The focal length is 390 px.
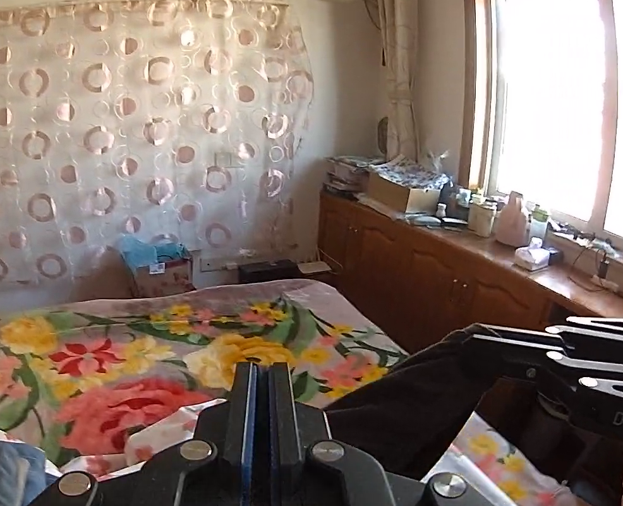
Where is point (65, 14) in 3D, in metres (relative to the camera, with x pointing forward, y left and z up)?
(1.315, 1.085, 1.148)

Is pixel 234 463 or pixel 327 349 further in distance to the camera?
pixel 327 349

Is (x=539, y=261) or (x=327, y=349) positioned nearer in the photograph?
(x=327, y=349)

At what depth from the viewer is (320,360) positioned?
3.653 feet

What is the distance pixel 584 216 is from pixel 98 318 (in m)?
1.996

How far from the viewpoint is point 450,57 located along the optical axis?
1.799 metres

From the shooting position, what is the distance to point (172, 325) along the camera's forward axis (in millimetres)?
1198

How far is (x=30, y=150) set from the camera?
1.437 metres

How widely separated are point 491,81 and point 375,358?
59.54 inches

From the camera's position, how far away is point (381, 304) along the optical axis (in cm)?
194.3

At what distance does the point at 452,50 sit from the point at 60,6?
193.6 cm

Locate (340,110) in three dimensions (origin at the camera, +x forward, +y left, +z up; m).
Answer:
(2.203, -0.185, 0.835)

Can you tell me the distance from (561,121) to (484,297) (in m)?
0.919

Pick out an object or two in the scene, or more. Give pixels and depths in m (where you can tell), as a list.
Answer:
- bright window [601, 109]
- low wooden cabinet [431, 273]: 1.655 m

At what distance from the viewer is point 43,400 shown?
744 millimetres

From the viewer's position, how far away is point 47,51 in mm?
1330

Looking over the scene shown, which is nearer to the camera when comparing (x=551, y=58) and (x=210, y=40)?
(x=551, y=58)

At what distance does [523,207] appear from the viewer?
4.945 feet
